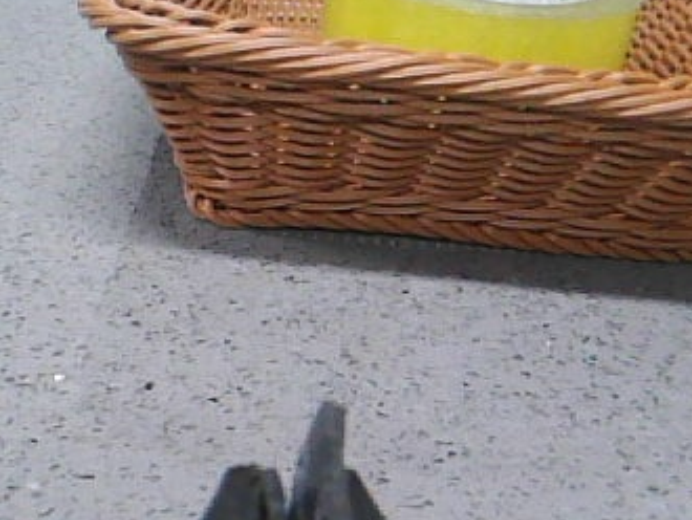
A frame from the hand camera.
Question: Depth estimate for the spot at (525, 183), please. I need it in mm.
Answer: Somewhere near 298 millimeters.

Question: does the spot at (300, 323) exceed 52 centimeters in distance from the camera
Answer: No.

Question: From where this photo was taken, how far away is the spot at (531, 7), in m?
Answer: About 0.338 meters from the camera.

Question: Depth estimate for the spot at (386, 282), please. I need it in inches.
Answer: Its depth is about 11.8 inches.

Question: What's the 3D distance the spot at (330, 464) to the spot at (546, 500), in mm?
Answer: I'd say 120 millimeters.

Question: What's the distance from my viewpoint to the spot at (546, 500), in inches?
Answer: It's roughly 8.8 inches from the lens.

